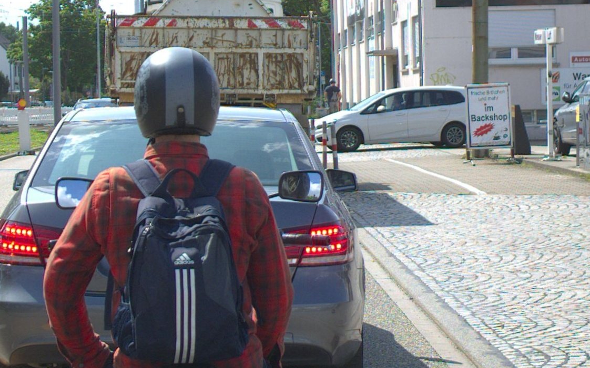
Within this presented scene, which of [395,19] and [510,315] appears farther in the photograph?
[395,19]

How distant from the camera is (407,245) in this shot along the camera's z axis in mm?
17836

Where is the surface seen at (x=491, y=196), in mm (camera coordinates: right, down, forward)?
(2661, 164, 24467)

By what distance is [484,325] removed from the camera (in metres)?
11.8

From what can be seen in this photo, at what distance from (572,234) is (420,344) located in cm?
712

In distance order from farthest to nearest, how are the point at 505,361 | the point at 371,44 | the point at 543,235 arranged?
the point at 371,44 → the point at 543,235 → the point at 505,361

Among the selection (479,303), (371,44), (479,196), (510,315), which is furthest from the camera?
(371,44)

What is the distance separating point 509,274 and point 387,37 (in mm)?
53463

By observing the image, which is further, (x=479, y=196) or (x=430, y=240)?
(x=479, y=196)

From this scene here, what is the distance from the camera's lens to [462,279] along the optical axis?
47.9 ft

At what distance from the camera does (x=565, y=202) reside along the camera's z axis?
22.9 metres

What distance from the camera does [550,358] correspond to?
10.3 m

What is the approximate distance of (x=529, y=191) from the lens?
25399 mm

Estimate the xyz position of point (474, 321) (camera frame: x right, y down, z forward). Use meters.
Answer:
(1.20, 0.91, 12.10)

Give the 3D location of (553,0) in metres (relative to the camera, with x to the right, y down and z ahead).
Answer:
(7.12, -5.01, 49.58)

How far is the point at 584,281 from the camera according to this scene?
46.5ft

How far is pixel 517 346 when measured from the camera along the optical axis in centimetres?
1084

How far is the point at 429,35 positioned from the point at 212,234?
159ft

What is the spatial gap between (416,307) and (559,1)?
123 feet

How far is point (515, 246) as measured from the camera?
17.3 metres

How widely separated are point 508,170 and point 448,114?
1507cm

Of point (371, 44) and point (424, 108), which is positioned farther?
point (371, 44)

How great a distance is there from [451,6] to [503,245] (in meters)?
32.7
